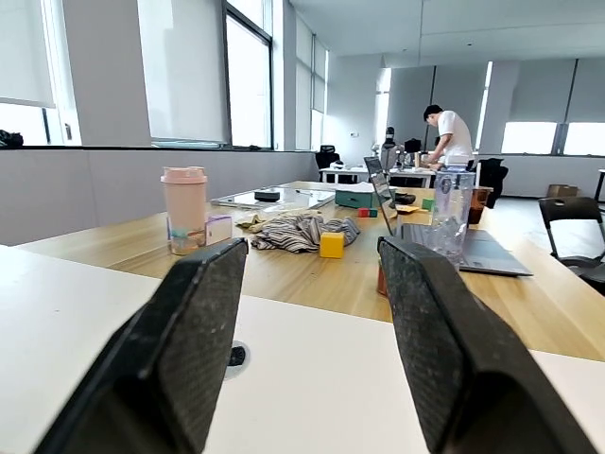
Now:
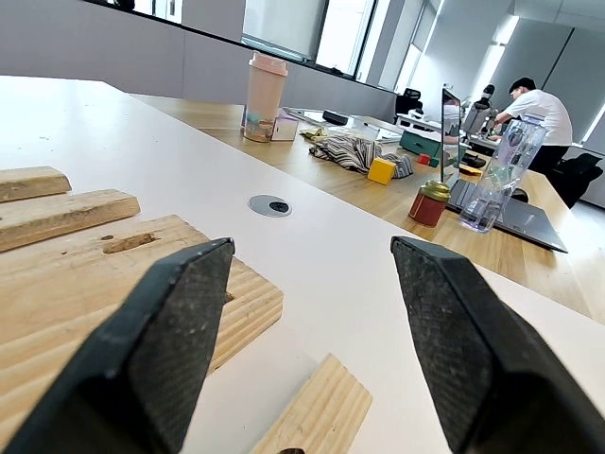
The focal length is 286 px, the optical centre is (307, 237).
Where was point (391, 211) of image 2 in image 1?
[359, 293]
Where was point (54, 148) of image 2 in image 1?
out of view
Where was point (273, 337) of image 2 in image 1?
out of view
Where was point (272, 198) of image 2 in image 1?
hidden
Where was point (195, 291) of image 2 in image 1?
on the gripper
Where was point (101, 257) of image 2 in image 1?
out of view
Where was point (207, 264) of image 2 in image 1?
on the gripper
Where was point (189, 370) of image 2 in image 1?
on the gripper
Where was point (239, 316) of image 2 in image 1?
out of view
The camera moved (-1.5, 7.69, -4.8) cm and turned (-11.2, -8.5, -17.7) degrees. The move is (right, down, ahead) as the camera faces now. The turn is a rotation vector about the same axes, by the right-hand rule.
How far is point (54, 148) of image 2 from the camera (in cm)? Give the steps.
In image 1: out of view, so can't triangulate
Depth by eye ≈ 38.1 cm
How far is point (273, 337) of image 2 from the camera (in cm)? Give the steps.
In image 1: out of view, so can't triangulate
Depth by eye ≈ 20.3 cm
